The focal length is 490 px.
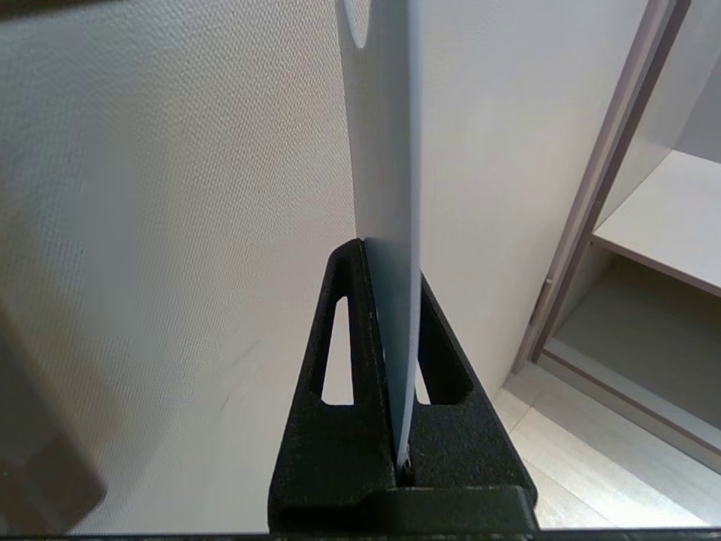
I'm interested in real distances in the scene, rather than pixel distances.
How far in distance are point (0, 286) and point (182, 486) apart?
0.150m

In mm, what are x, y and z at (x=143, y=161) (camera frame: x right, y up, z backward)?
(-67, 33, -145)

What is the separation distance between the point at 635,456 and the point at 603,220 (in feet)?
1.626

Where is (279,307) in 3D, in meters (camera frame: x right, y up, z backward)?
(-0.041, -0.018, -0.237)

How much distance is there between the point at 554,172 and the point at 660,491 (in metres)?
0.738

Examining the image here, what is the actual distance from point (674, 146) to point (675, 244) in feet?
1.272

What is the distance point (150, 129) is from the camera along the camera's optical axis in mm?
142

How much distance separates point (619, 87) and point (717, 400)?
29.28 inches

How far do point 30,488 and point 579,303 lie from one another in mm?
1268

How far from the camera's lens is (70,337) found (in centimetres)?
14.8

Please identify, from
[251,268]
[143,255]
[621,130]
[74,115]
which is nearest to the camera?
[74,115]

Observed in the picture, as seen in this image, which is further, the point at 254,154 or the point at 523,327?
the point at 523,327

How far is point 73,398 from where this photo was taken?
6.23 inches

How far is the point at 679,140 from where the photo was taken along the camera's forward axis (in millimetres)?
1184

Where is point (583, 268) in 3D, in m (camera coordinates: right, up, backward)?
(0.454, 0.004, -1.040)

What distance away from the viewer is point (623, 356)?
115.0 centimetres

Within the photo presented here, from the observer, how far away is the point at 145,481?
20.8cm

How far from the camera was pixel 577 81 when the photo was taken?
1.789 feet

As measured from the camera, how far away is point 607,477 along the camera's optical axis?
39.35 inches

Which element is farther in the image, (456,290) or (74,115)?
(456,290)

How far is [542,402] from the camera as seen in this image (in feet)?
3.662

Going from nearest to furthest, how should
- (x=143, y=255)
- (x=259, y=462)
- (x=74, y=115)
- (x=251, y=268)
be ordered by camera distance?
(x=74, y=115) → (x=143, y=255) → (x=251, y=268) → (x=259, y=462)

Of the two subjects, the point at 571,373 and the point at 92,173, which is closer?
the point at 92,173
